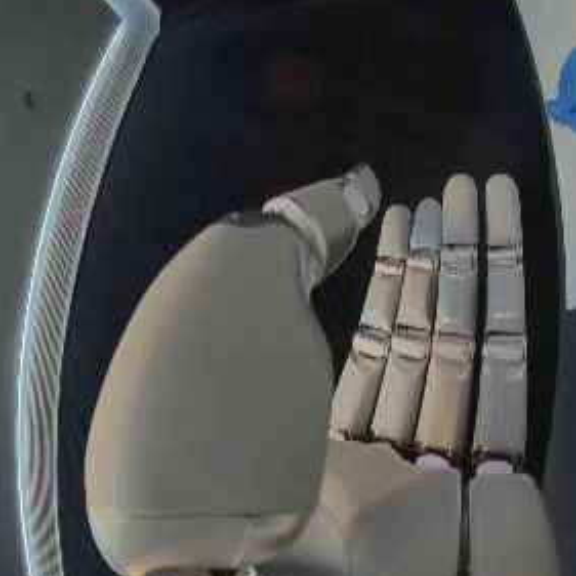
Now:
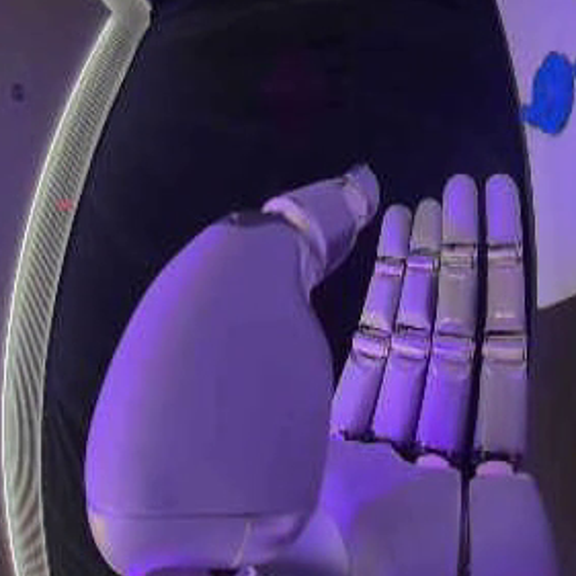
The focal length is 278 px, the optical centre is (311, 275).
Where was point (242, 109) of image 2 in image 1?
[256, 111]
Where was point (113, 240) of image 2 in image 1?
[127, 245]
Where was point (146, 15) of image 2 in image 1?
[155, 21]
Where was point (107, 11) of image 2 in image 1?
[117, 17]
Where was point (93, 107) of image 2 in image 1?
[105, 112]
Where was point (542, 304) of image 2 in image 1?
[572, 305]
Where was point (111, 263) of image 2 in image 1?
[126, 267]
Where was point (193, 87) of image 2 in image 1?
[206, 90]
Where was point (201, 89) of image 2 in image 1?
[214, 92]
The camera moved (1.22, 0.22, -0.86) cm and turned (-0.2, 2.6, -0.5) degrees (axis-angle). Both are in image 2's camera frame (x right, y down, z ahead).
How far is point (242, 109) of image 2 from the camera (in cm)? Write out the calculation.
Match in image 1: (256, 111)
Lens distortion: too large to triangulate
Estimated depth ~ 90.0 cm
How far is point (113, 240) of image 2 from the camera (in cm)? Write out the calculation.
Match in image 1: (127, 245)
Lens distortion: too large to triangulate
Estimated depth ~ 102.1 cm
